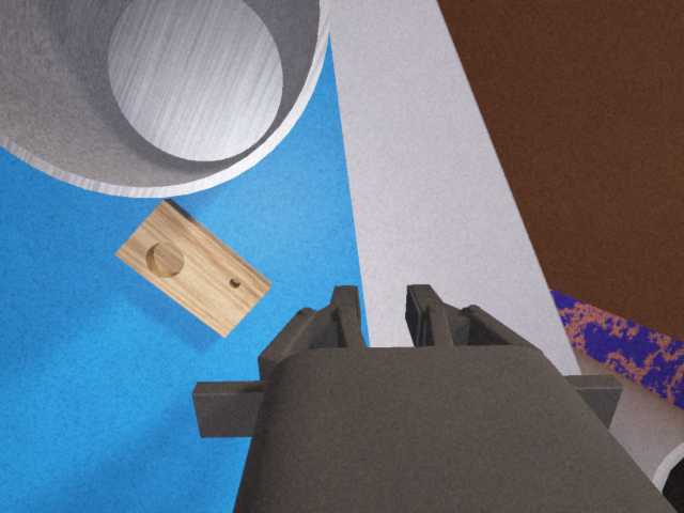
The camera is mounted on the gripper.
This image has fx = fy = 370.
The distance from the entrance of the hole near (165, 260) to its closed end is 1.2 cm.
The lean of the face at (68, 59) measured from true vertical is 9°.
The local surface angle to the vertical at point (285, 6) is 9°.
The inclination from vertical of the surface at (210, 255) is 90°.
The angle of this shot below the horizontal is 77°.
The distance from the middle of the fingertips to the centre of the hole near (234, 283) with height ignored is 7.6 cm.
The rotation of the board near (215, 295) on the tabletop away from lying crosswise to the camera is 43°.
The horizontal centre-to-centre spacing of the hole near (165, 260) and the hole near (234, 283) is 4.2 cm.
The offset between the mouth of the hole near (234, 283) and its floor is 1.3 cm.
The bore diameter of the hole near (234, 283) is 0.6 cm.
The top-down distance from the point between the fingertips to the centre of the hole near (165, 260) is 11.5 cm.
